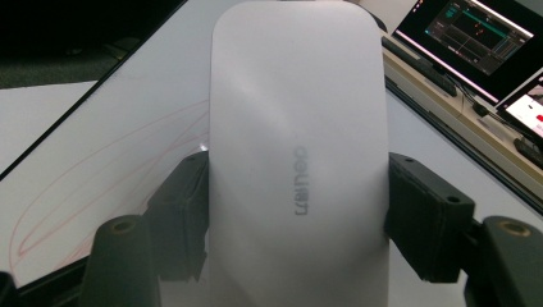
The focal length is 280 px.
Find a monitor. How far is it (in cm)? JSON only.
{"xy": [478, 36], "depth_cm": 126.8}
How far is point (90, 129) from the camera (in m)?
0.162
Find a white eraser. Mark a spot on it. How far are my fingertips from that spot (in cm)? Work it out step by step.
Where the fingertips would meet: pixel (293, 169), depth: about 11.2 cm
White eraser: pixel (299, 150), depth: about 8.8 cm
Ahead = object depth - fingertip depth = 8.8 - 11.2 = -2.4 cm
Right of the fingertips: about 0.0 cm
Down from the fingertips: about -0.7 cm
Distance = sqrt(ahead^2 + right^2 + down^2) = sqrt((-2.4)^2 + 0.0^2 + (-0.7)^2) = 2.5 cm
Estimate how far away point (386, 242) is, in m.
0.090
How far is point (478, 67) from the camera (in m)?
1.311
